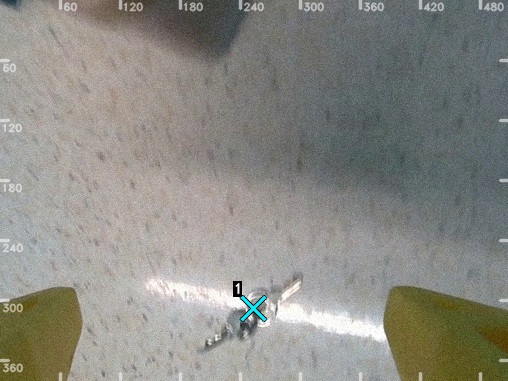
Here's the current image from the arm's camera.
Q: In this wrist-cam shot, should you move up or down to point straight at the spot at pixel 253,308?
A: down
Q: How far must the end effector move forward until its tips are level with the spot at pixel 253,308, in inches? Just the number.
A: 2.2
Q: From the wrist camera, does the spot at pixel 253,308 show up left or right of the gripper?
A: right
